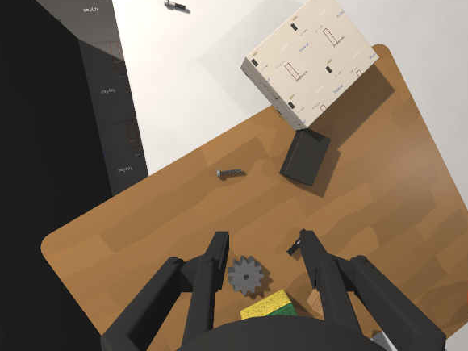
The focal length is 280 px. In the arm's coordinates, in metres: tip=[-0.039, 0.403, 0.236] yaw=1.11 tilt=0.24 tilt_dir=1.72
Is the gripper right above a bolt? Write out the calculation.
Bolt: pixel (227, 172)
Spot straight below the gripper: (230, 190)
Offset right in the image ≈ -0.003 m
Offset up in the image ≈ 0.024 m
Image right, in the arm's axes = (cos(yaw), sin(yaw)) = (cos(1.11), sin(1.11)) = (0.445, 0.896)
Image up, in the arm's axes = (-sin(yaw), cos(yaw)) = (-0.896, 0.445)
Move = offset right × image right + offset up × image up = -0.003 × (0.445, 0.896) + 0.024 × (-0.896, 0.445) = (-0.023, 0.008) m
Target = tip + move = (-0.039, 0.403) + (-0.023, 0.008) = (-0.062, 0.411) m
Length of the move = √((-0.023)² + 0.008²) = 0.024 m
Lined up (within 0.02 m)? 0.024 ≥ 0.02, so no
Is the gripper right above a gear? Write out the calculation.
Gear: pixel (245, 274)
Spot straight below the gripper: (230, 190)
Offset right in the image ≈ 0.018 m
Offset up in the image ≈ -0.108 m
Image right, in the arm's axes = (cos(yaw), sin(yaw)) = (cos(1.11), sin(1.11)) = (0.445, 0.896)
Image up, in the arm's axes = (-sin(yaw), cos(yaw)) = (-0.896, 0.445)
Move = offset right × image right + offset up × image up = 0.018 × (0.445, 0.896) + (-0.108) × (-0.896, 0.445) = (0.105, -0.032) m
Target = tip + move = (-0.039, 0.403) + (0.105, -0.032) = (0.066, 0.371) m
Length of the move = √(0.105² + (-0.032)²) = 0.110 m
Lined up (within 0.02 m)? 0.110 ≥ 0.02, so no
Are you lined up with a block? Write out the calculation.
Block: pixel (305, 156)
Spot straight below the gripper: (230, 190)
Offset right in the image ≈ 0.091 m
Offset up in the image ≈ 0.043 m
Image right, in the arm's axes = (cos(yaw), sin(yaw)) = (cos(1.11), sin(1.11)) = (0.445, 0.896)
Image up, in the arm's axes = (-sin(yaw), cos(yaw)) = (-0.896, 0.445)
Move = offset right × image right + offset up × image up = 0.091 × (0.445, 0.896) + 0.043 × (-0.896, 0.445) = (0.002, 0.101) m
Target = tip + move = (-0.039, 0.403) + (0.002, 0.101) = (-0.037, 0.504) m
Length of the move = √(0.002² + 0.101²) = 0.101 m
Lined up (within 0.02 m)? 0.101 ≥ 0.02, so no
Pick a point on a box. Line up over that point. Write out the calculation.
Box: pixel (309, 60)
Spot straight below the gripper: (230, 190)
Offset right in the image ≈ 0.087 m
Offset up in the image ≈ 0.153 m
Image right, in the arm's axes = (cos(yaw), sin(yaw)) = (cos(1.11), sin(1.11)) = (0.445, 0.896)
Image up, in the arm's axes = (-sin(yaw), cos(yaw)) = (-0.896, 0.445)
Move = offset right × image right + offset up × image up = 0.087 × (0.445, 0.896) + 0.153 × (-0.896, 0.445) = (-0.098, 0.146) m
Target = tip + move = (-0.039, 0.403) + (-0.098, 0.146) = (-0.137, 0.549) m
Length of the move = √((-0.098)² + 0.146²) = 0.176 m
Lined up before moving (within 0.02 m)? 0.176 ≥ 0.02, so no
